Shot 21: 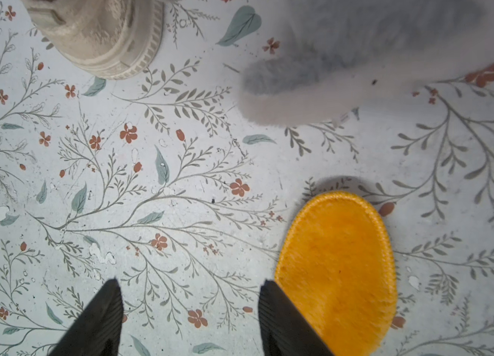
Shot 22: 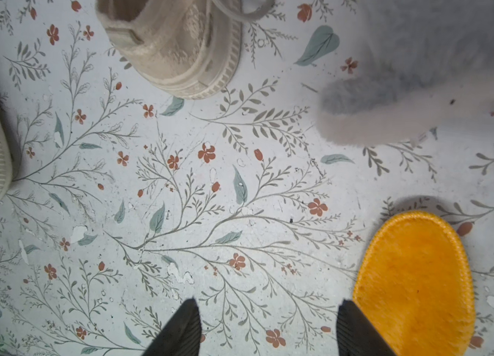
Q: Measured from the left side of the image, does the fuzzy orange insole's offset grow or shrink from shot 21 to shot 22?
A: grow
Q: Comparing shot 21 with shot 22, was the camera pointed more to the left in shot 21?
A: no
